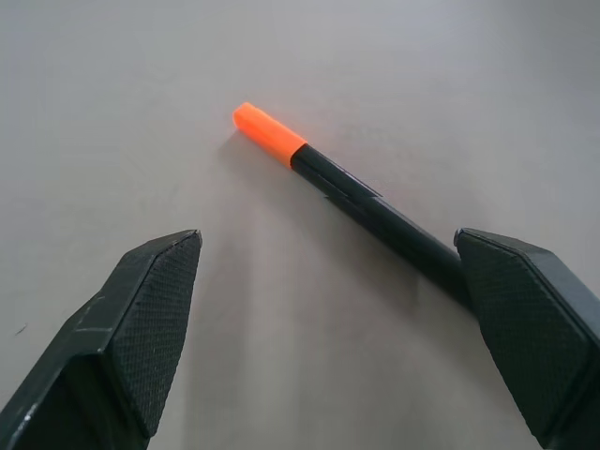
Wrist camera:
Prompt: Camera-to-spot at [524, 394] range?
Options: 6.8 centimeters | 3.9 centimeters | 11.8 centimeters | 2.3 centimeters
Response: 6.8 centimeters

Prompt: Camera-to-spot at [442, 332] range?
Options: 17.1 centimeters | 51.7 centimeters | 9.8 centimeters | 29.7 centimeters
Response: 9.8 centimeters

Prompt: Camera-to-spot at [137, 391] range?
Options: 17.7 centimeters | 6.1 centimeters | 3.6 centimeters | 10.4 centimeters
Response: 6.1 centimeters

Prompt: Camera-to-spot at [190, 317] range?
Options: 10.1 centimeters | 4.8 centimeters
Response: 10.1 centimeters

Prompt: Camera-to-spot at [422, 209] range?
Options: 6.1 centimeters | 11.7 centimeters | 1.6 centimeters | 3.1 centimeters
Response: 11.7 centimeters

Prompt: Camera-to-spot at [171, 119] range?
Options: 24.8 centimeters | 13.7 centimeters
Response: 13.7 centimeters

Prompt: Can you measure the spot at [171, 119] to the spot at [137, 391]?
Options: 3.5 centimeters | 10.4 centimeters | 6.0 centimeters
Response: 10.4 centimeters

Prompt: Give the depth of the spot at [481, 297] relative to the camera.
Options: 8.8 centimeters | 4.2 centimeters
Response: 8.8 centimeters

